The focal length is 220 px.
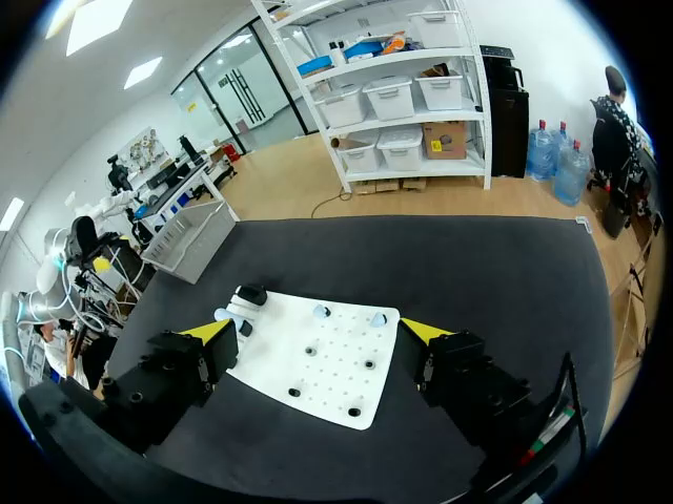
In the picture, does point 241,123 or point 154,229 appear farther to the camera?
point 241,123

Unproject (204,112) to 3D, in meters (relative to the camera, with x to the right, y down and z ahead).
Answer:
(-2.469, -2.758, 3.553)

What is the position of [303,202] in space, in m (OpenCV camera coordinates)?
(-0.183, -0.398, 2.044)

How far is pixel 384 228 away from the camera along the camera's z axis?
0.378 m

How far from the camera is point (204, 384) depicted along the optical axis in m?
0.066

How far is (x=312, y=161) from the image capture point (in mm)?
2604

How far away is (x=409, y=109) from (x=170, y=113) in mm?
4811

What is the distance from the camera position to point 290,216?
77.05 inches

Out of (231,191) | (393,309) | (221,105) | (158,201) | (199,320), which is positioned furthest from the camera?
(221,105)

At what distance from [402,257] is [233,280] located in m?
0.334

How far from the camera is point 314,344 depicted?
275 millimetres

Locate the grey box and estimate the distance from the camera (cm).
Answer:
[194,239], 47.3 cm

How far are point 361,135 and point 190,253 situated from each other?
1.547 m

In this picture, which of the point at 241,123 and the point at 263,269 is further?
the point at 241,123

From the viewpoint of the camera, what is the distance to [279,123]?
11.570 ft

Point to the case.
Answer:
(226, 314)

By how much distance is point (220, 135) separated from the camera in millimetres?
3993

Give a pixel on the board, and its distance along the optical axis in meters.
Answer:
[317, 366], 0.251 meters

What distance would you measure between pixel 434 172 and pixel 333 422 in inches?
62.63

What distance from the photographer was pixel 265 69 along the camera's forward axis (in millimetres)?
2677
